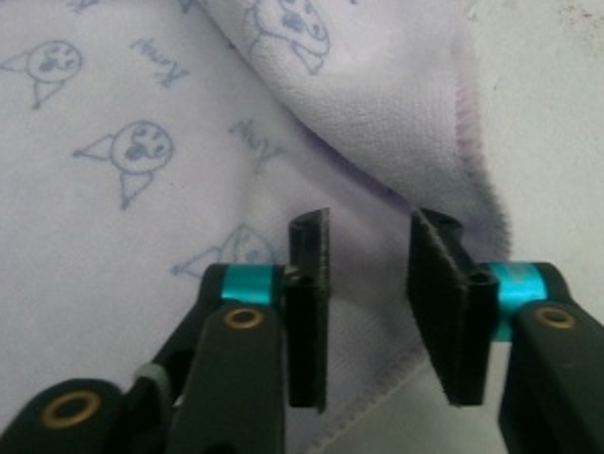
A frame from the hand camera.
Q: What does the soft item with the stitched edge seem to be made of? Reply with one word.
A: Fabric
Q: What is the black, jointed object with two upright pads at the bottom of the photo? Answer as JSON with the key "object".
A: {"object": "gripper"}
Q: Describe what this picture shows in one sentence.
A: A black gripper with teal bands on its fingers is positioned over a pale lilac cloth with blue cartoon prints, partly folded over on a whitish surface.
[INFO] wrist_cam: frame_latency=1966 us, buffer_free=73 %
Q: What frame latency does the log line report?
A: The log line reports a frame latency of 1966 us.
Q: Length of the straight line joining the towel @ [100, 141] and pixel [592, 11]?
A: approximately 167 millimeters
